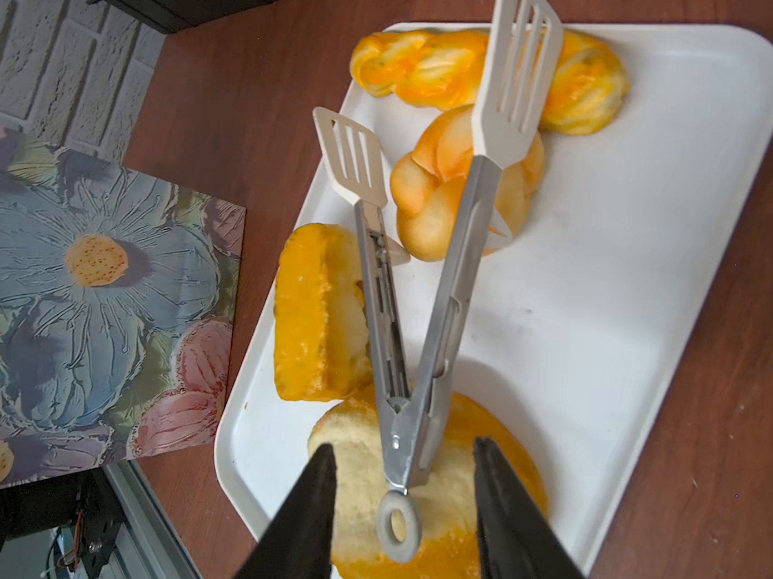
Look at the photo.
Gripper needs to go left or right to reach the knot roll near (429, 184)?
right
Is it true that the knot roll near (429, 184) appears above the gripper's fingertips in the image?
yes
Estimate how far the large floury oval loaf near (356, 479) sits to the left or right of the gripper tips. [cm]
left 2.7 centimetres
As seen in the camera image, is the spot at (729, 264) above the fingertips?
yes
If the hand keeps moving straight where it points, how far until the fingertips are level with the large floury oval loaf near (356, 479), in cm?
5.5 centimetres
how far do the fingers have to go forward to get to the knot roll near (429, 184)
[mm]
148 millimetres
